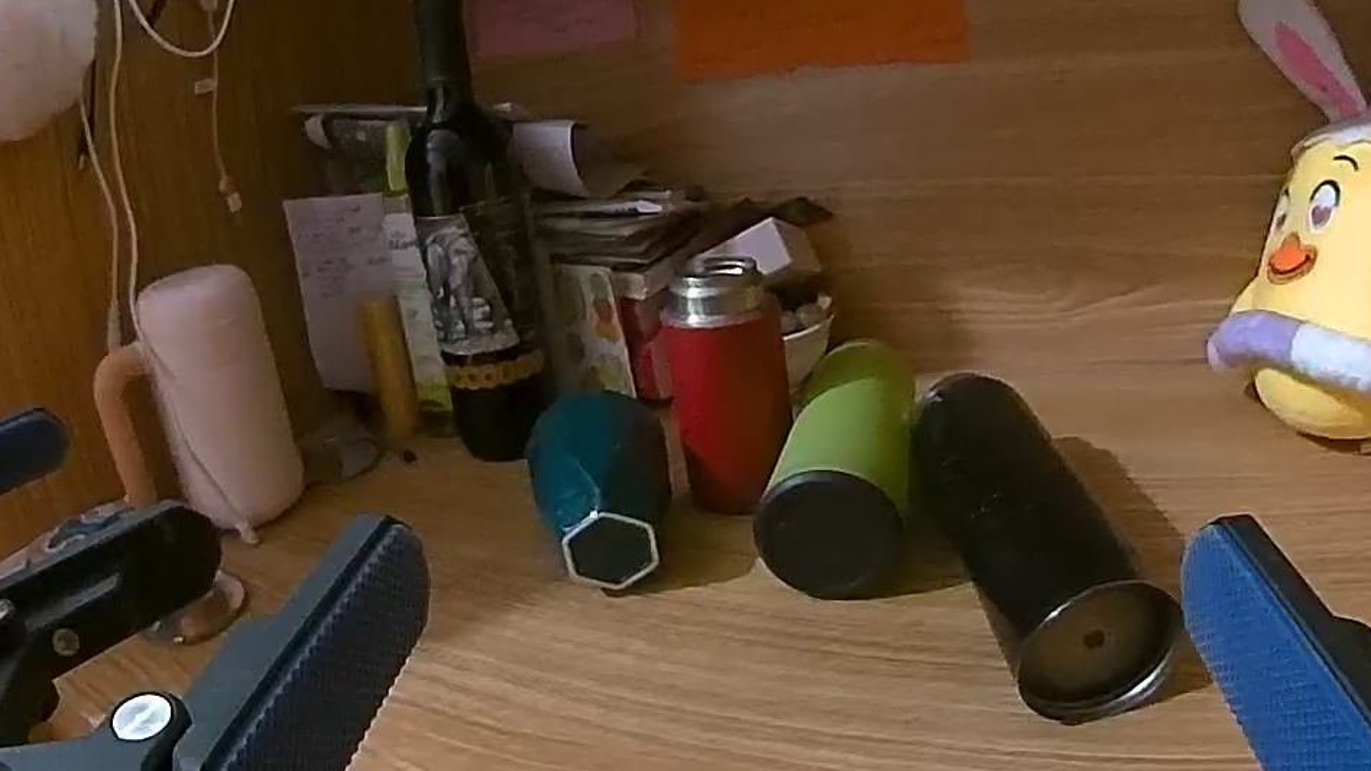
Looking through the back of a transparency of this image, is the red flask on the right or left of the black tumbler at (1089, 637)? -> Right
Does moving the red flask a short way to the right in the image take it farther from the black tumbler? -> No
When painting this scene from back to front, would the red flask be painted after the black tumbler? -> No
Which of the black tumbler or the red flask would a ball rolled straight from the camera at constant speed hit first, if aimed at each in turn? -> The black tumbler
